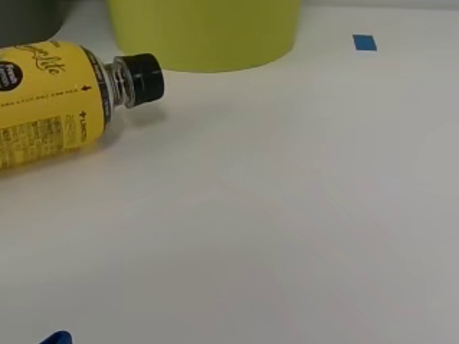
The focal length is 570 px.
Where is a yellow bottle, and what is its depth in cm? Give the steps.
Position in the image: (17, 105)
Edge pixels: (37, 44), (55, 153)
Apparent size = √((55 − 37)² + (153 − 44)²) = 110 px
Physical size ≈ 6.1 cm
Distance from the camera = focal length × physical size ÷ apparent size = 570 × 6.1 ÷ 110 = 31.6 cm
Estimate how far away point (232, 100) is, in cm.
40.5
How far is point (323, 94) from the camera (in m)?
0.421
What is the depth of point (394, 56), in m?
0.486
